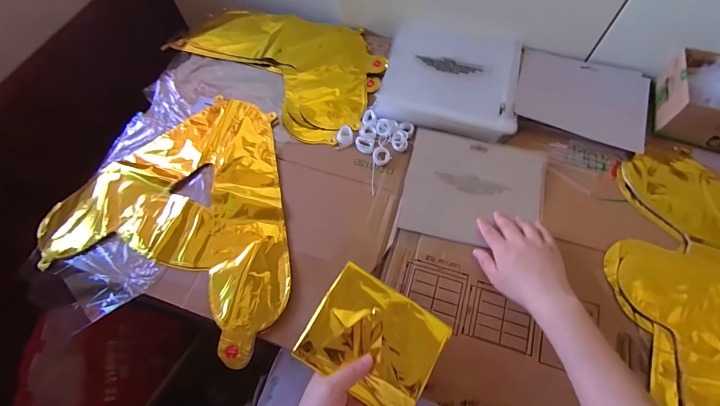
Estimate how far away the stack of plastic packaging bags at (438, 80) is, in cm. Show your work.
Edge pixels: (376, 92), (517, 125)
True size ≈ 24.3 cm
Size in the image = √((517 - 376)² + (125 - 92)²) = 145 px
Focal length ≈ 350 px
Distance = focal length × true size / size in the image = 350 × 24.3 / 145 = 58.7 cm
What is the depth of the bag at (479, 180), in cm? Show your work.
Edge pixels: (404, 178), (540, 207)
True size ≈ 20.7 cm
Size in the image = √((540 - 404)² + (207 - 178)²) = 139 px
Distance = focal length × true size / size in the image = 350 × 20.7 / 139 = 52.1 cm
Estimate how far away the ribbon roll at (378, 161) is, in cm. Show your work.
Edge pixels: (389, 151), (371, 194)
True size ≈ 7.1 cm
Size in the image = √((389 - 371)² + (194 - 151)²) = 47 px
Distance = focal length × true size / size in the image = 350 × 7.1 / 47 = 52.9 cm
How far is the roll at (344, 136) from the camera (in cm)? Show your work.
Edge pixels: (344, 125), (344, 148)
True size ≈ 3.7 cm
Size in the image = 148 - 125 = 23 px
Distance = focal length × true size / size in the image = 350 × 3.7 / 23 = 56.3 cm
